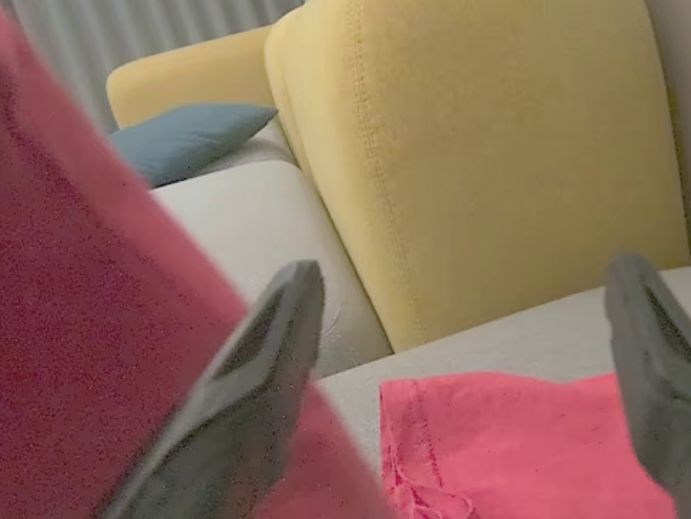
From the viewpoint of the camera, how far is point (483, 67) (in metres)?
0.574

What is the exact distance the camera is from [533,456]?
0.292 meters

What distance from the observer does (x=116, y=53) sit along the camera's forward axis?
3.686 metres

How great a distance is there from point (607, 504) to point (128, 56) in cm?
379.7

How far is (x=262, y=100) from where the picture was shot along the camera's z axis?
2.894 metres

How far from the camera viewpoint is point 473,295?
2.084 ft

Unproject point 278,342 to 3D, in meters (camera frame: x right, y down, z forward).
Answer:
(-0.008, 0.011, 0.093)

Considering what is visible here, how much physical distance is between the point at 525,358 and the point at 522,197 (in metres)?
0.198

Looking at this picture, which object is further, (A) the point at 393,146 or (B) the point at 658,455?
(A) the point at 393,146

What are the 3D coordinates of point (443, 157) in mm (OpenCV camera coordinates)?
(84, -87, 594)

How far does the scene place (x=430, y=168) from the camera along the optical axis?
59.7 cm

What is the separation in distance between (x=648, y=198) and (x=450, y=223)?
19.5 cm

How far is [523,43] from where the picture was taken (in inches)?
22.48

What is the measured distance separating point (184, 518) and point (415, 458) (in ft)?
0.829

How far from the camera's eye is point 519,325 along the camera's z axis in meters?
0.523

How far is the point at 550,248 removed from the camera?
24.64 inches

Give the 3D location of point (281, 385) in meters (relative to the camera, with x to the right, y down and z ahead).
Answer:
(-0.008, 0.015, 0.090)

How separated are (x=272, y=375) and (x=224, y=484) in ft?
0.049

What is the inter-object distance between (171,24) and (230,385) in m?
3.885
